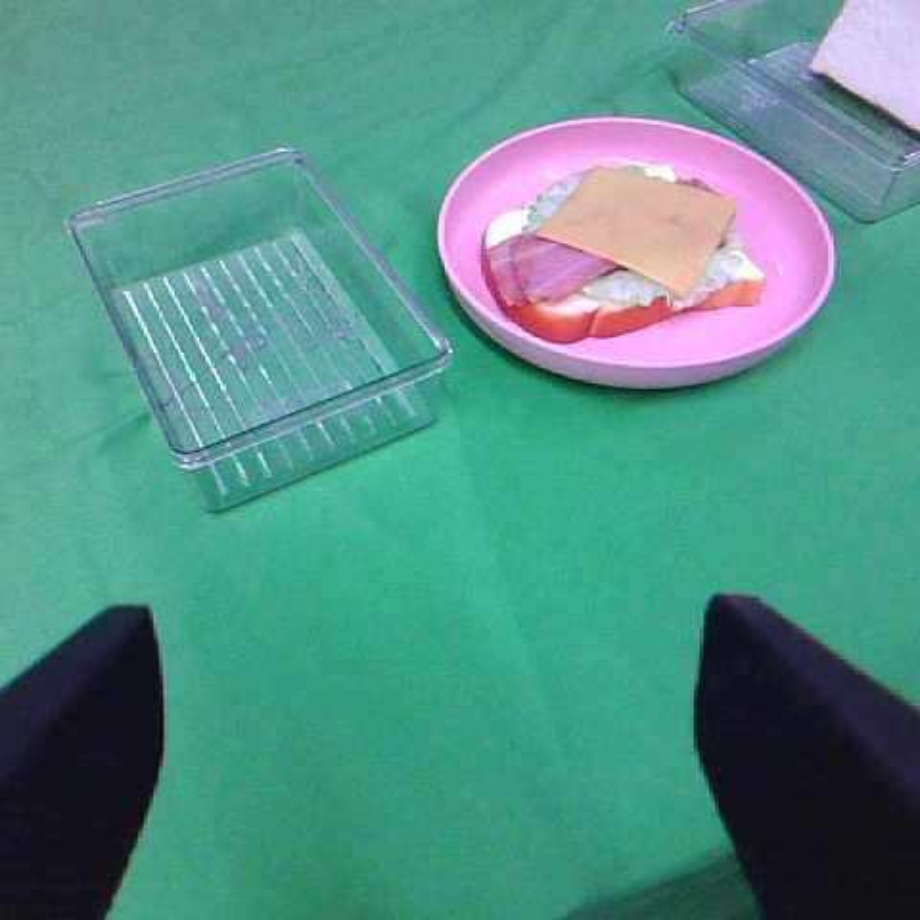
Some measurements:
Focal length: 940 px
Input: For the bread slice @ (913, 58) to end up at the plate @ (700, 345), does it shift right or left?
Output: left
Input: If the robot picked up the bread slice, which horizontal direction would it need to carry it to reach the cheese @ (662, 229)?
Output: left
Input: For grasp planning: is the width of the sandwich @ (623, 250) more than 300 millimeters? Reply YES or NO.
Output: NO
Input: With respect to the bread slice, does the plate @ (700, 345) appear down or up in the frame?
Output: down
